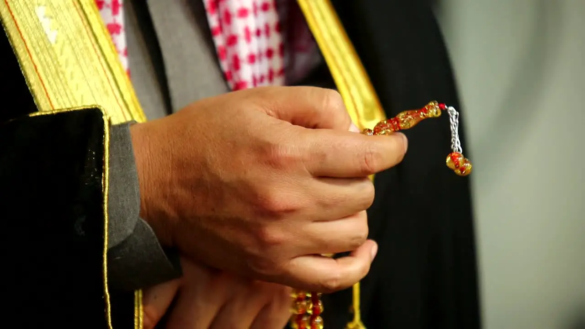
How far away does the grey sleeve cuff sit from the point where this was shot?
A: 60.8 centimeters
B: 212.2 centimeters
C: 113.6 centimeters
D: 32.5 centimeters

D

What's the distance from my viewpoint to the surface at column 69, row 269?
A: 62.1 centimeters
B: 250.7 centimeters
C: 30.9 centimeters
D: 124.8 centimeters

C

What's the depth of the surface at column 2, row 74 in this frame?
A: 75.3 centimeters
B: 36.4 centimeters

B

